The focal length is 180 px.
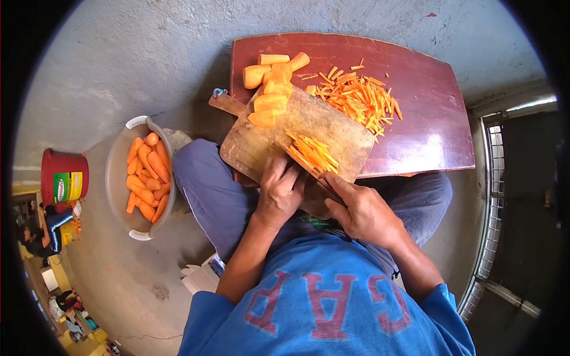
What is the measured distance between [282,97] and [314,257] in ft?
1.086

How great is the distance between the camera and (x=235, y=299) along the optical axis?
306mm

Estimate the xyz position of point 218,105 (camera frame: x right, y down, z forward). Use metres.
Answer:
(-0.175, -0.196, 0.380)

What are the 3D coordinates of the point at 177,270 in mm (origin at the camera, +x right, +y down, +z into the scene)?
(-720, 527, 891)

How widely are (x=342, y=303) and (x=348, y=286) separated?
38 millimetres

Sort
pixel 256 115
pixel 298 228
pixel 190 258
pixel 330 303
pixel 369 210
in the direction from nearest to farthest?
pixel 330 303
pixel 369 210
pixel 256 115
pixel 298 228
pixel 190 258

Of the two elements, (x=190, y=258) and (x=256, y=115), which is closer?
(x=256, y=115)

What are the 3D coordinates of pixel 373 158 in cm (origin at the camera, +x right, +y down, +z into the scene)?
(20.4, -7.0, 42.1)

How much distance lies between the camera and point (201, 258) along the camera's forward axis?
0.891 m

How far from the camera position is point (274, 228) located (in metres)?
0.350

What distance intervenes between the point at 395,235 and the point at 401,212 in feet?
0.690

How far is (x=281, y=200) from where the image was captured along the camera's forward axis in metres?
0.317

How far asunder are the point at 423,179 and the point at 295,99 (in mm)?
419

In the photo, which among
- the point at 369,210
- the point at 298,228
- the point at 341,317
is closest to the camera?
the point at 341,317

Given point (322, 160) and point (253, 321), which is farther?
point (322, 160)

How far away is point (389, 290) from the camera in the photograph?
0.223 m

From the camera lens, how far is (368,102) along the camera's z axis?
0.372 meters

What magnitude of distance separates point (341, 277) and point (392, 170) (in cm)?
31.3

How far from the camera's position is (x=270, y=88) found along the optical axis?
355 millimetres

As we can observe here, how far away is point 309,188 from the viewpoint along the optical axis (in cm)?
38.6

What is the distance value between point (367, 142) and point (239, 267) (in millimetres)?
385

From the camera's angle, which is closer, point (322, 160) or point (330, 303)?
point (330, 303)

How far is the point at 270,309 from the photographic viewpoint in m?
0.205
